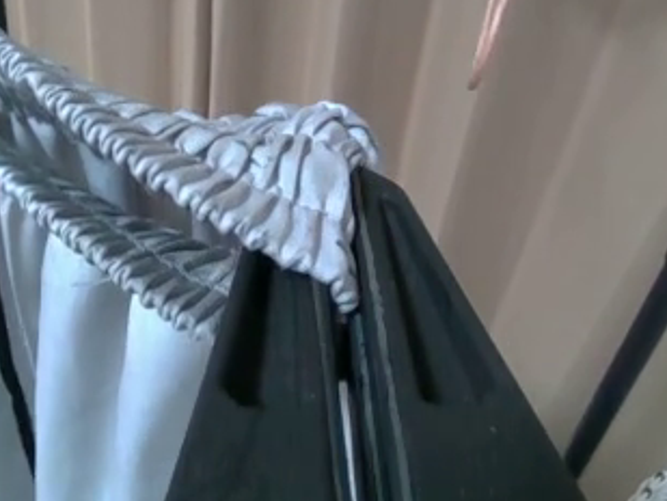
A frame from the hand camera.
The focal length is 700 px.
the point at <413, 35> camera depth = 0.786 m
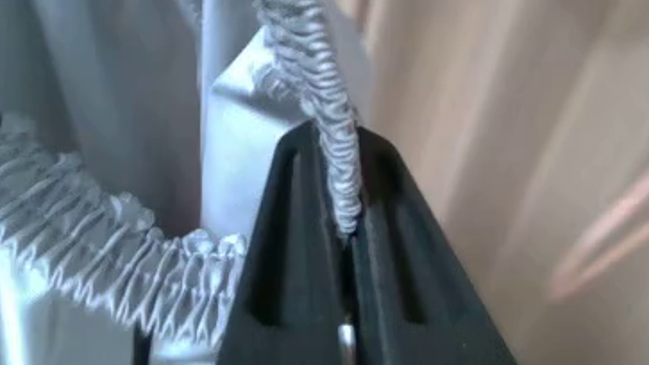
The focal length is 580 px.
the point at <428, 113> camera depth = 0.792 m
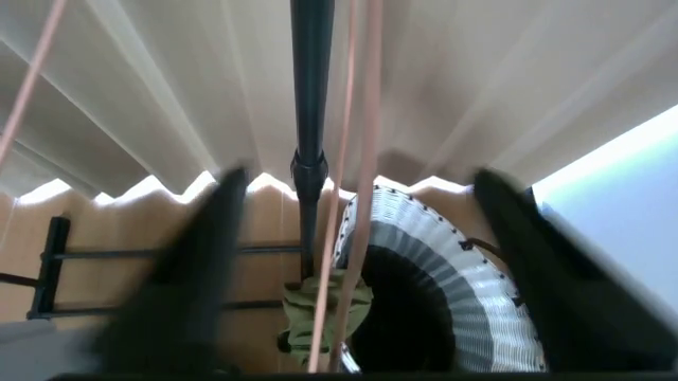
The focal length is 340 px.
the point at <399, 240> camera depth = 0.790 m
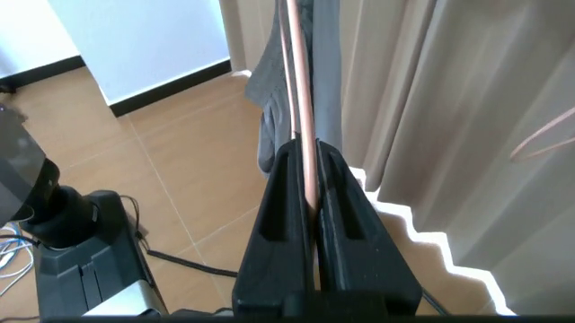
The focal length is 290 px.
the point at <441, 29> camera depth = 0.669 m
